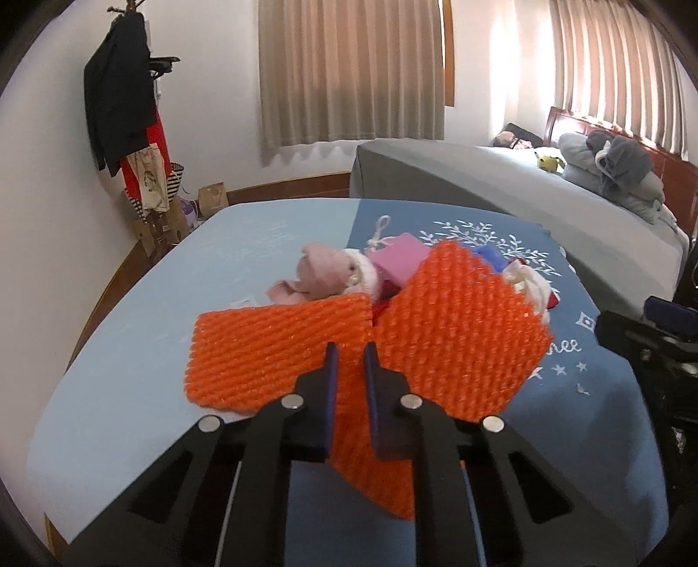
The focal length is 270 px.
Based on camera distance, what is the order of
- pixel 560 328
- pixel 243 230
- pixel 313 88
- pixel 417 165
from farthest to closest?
pixel 313 88 → pixel 417 165 → pixel 243 230 → pixel 560 328

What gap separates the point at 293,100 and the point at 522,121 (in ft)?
8.146

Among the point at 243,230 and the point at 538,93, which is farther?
the point at 538,93

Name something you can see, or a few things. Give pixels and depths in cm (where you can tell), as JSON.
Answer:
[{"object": "table", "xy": [131, 349], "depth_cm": 18.6}, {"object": "orange mesh sheet", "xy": [458, 332]}]

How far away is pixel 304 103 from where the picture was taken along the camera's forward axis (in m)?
1.566

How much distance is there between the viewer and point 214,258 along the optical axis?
31.1 cm

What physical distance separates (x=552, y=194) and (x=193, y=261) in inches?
42.64

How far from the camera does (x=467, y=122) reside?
2.118 m

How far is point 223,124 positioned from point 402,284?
202.1 centimetres

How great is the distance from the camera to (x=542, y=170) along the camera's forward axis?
120.7 cm

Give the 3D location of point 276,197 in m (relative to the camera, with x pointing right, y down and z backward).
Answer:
(-0.596, -0.709, -1.995)

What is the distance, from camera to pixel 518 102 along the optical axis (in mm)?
2077

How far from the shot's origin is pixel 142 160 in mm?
847

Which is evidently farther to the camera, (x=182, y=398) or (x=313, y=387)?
(x=182, y=398)

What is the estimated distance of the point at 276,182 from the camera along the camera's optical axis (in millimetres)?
1931

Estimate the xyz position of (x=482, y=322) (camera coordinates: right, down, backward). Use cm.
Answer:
(7.2, 2.0, -13.6)

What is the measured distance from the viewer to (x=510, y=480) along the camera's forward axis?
0.042 m

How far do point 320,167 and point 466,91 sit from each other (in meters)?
1.656
